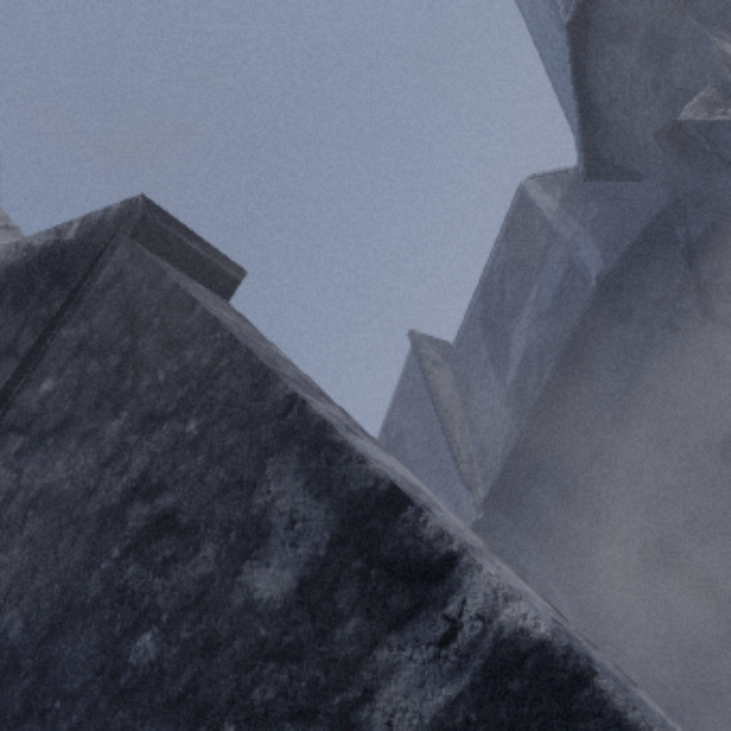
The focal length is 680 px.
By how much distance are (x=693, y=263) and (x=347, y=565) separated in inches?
367

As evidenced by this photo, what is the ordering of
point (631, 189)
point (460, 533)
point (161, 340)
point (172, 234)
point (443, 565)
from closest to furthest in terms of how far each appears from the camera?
1. point (443, 565)
2. point (460, 533)
3. point (161, 340)
4. point (172, 234)
5. point (631, 189)

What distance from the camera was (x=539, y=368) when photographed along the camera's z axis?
15.2 m

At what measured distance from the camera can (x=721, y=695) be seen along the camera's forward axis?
546 inches

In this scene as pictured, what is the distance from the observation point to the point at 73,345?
238 cm

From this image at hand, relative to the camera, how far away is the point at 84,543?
6.98 ft

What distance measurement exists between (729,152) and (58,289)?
6.78 m

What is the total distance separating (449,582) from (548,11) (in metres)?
10.00

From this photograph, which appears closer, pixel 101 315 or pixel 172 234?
pixel 101 315

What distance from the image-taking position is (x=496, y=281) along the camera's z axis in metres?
18.7

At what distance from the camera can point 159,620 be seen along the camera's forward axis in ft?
6.30

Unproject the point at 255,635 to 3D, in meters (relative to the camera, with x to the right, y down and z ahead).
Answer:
(-0.30, 0.71, 1.79)

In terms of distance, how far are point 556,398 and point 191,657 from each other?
1379 cm

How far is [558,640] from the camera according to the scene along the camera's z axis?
1.51 m

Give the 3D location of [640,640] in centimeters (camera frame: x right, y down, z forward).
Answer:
(543, 553, 1442)

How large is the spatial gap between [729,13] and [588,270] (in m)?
6.73

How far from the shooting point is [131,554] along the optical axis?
202cm

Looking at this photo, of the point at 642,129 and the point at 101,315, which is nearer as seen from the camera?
the point at 101,315

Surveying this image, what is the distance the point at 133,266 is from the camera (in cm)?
232

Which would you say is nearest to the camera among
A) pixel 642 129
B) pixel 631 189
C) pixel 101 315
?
pixel 101 315

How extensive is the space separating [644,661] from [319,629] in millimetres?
14472

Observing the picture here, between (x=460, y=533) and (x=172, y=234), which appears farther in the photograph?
(x=172, y=234)

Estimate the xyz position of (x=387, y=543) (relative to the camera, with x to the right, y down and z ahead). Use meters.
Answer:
(0.05, 0.44, 1.71)
